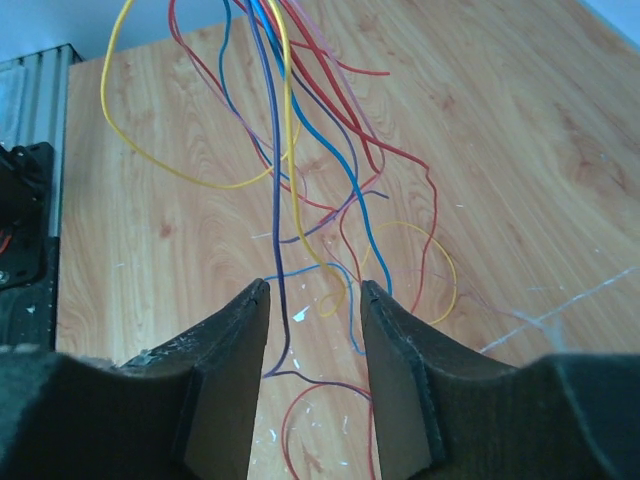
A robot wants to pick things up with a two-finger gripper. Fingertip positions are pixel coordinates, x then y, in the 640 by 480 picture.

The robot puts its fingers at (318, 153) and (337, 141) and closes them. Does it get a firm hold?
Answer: Yes

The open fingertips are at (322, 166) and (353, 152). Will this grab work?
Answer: Yes

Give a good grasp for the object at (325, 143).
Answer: [[323, 160], [344, 149]]

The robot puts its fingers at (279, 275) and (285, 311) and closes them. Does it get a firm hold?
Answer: No

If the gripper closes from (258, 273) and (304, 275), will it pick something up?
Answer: Yes

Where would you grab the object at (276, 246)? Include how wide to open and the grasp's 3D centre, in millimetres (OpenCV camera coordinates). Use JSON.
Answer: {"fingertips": [[266, 278], [295, 273]], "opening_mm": 28, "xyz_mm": [-34, 36, 368]}

